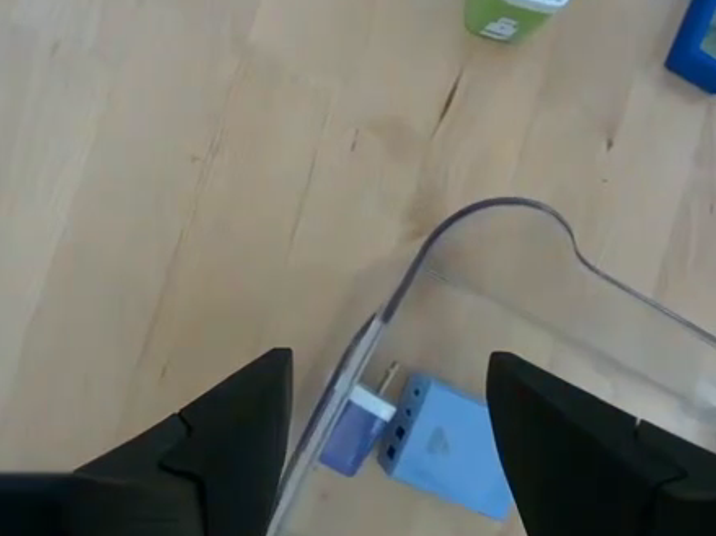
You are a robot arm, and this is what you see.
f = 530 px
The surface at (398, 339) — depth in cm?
24.9 centimetres

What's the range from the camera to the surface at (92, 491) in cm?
3.7 centimetres

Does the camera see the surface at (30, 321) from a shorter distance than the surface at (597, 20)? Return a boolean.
True

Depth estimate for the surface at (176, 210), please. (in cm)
22.8 centimetres

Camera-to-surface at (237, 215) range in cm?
23.4 centimetres

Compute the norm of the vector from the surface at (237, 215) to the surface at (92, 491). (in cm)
20.4 centimetres

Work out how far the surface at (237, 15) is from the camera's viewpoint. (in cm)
23.5 centimetres

